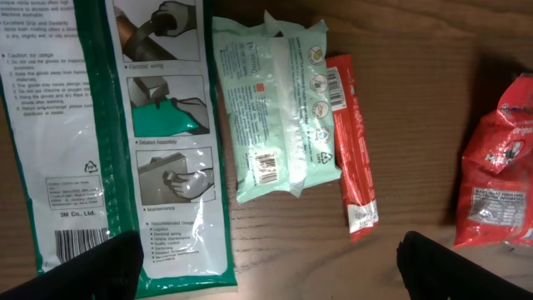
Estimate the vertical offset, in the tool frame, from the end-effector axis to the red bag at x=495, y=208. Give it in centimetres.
Go 7.8 cm down.
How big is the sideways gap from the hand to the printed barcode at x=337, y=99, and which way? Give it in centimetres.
5.2 cm right, roughly.
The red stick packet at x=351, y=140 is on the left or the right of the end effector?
right
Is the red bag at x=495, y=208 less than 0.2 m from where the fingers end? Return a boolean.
False
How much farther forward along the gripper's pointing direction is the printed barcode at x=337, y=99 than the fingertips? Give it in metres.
Around 0.129 m to go.
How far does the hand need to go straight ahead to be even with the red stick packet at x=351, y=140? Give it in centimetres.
I'd say 12.5 cm.
